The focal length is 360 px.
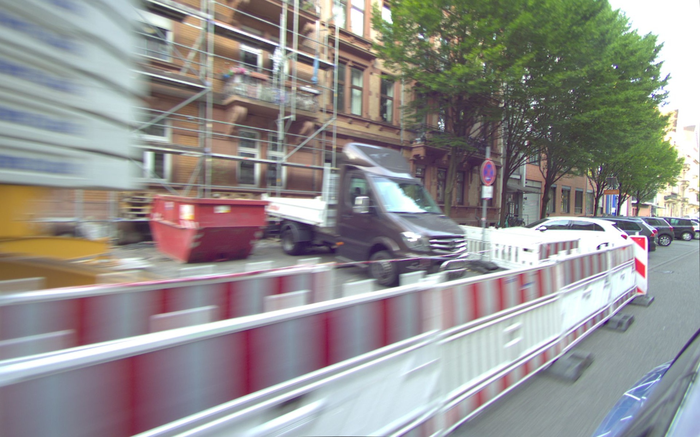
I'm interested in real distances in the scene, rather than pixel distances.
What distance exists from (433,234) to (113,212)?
9.30 metres

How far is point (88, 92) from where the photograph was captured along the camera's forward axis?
2682 mm

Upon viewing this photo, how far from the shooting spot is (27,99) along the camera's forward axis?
226cm

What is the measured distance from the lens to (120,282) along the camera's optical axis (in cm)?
594

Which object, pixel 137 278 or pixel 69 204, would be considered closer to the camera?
pixel 137 278

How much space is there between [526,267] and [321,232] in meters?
5.10

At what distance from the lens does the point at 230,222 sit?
8.02 m

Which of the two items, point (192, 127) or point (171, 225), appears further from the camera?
point (192, 127)

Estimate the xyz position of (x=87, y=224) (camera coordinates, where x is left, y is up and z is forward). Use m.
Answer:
(7.22, -0.28, 10.15)

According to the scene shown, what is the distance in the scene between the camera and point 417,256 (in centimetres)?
655

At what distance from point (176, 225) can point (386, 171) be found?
194 inches

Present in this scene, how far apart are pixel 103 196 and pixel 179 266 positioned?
15.6 feet

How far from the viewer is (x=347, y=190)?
802cm

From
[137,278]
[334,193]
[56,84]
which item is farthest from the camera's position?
[334,193]

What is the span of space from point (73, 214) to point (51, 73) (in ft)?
31.0

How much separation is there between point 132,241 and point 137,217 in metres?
0.80

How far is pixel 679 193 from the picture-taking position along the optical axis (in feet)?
212

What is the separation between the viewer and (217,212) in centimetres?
781

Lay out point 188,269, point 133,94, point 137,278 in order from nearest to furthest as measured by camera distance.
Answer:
point 133,94 < point 137,278 < point 188,269

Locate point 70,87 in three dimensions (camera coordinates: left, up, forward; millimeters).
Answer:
(1934, 860, 2547)

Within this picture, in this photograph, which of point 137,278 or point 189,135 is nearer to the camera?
point 137,278

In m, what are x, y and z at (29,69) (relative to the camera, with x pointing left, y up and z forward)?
(2.00, 0.89, 2.30)

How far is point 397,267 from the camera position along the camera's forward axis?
22.4 feet
